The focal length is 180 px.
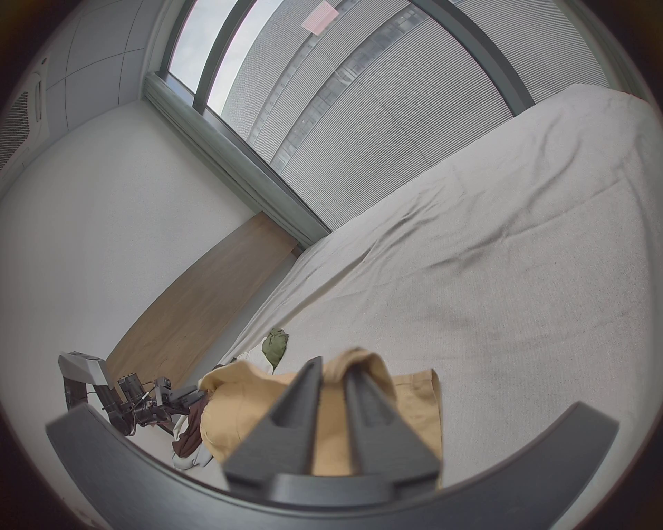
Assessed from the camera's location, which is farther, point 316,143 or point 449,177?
point 316,143

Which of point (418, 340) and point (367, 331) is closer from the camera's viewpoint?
point (418, 340)

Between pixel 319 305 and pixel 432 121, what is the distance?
0.962 m

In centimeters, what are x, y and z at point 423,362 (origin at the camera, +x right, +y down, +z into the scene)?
(9.7, 10.2, 16.1)

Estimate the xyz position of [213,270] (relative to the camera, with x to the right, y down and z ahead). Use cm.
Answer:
(-70.1, 2.8, 95.9)

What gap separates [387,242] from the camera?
437 mm

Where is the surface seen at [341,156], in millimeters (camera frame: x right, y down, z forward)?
(63, -639, 952)

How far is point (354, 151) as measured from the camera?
0.902 meters

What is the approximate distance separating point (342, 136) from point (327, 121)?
0.127 m

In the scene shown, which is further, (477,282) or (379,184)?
(379,184)

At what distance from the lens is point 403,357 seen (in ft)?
0.606

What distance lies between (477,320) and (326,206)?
3.863ft

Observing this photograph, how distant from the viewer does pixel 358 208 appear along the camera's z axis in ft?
3.647

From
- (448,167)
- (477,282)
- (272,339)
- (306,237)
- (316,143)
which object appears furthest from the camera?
(306,237)

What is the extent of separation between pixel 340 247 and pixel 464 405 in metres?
0.683

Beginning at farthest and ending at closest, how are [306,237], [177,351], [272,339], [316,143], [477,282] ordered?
1. [306,237]
2. [316,143]
3. [177,351]
4. [272,339]
5. [477,282]

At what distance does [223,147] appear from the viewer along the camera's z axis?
0.999 metres

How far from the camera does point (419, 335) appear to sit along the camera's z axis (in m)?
0.190

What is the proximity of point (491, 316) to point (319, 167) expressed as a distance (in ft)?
3.808

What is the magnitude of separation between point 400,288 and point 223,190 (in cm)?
148.4

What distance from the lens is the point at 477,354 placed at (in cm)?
12.4

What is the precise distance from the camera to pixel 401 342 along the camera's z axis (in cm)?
20.3

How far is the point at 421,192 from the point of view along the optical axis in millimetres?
538
